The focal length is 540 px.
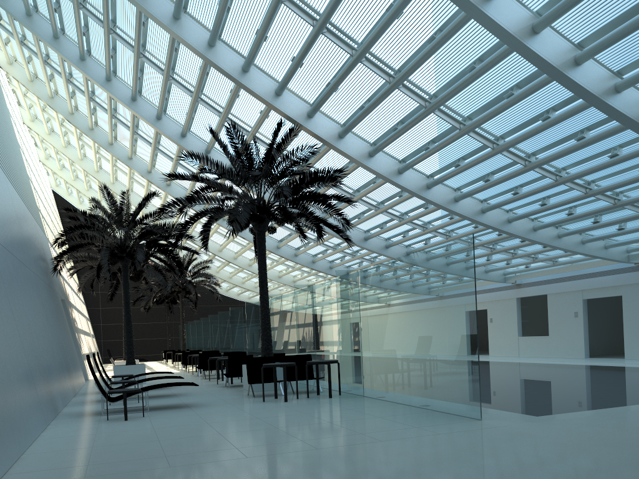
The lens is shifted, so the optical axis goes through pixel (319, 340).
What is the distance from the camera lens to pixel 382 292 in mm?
10359

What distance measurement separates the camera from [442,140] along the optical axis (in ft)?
42.2

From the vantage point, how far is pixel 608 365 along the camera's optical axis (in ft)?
56.9

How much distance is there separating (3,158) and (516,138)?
41.7 feet

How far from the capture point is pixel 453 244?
8.14 metres

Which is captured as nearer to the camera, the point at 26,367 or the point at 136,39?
the point at 26,367

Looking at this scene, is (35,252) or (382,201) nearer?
(35,252)

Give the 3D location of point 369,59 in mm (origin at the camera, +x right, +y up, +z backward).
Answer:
(1049, 5872, -11357)

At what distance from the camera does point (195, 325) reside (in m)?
32.5

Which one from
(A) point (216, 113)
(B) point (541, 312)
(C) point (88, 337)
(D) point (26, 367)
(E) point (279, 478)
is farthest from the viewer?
(C) point (88, 337)

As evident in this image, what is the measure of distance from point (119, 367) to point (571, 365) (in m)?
15.0

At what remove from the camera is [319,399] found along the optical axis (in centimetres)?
1122

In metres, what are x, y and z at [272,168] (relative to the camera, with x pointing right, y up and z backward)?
(-1.23, 4.48, -14.15)

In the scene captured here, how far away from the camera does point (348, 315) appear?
37.0ft

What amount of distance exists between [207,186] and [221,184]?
1.04 meters

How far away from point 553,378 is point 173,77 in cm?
1355

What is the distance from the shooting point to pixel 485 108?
461 inches

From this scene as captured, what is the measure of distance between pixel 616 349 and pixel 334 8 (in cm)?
1861

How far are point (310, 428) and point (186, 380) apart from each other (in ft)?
39.7

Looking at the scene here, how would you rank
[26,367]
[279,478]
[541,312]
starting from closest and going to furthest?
[279,478] → [26,367] → [541,312]

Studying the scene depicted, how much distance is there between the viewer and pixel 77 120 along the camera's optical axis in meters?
23.3

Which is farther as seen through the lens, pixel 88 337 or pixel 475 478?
pixel 88 337

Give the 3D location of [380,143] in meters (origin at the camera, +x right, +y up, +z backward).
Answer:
(1.57, 5.05, -13.94)
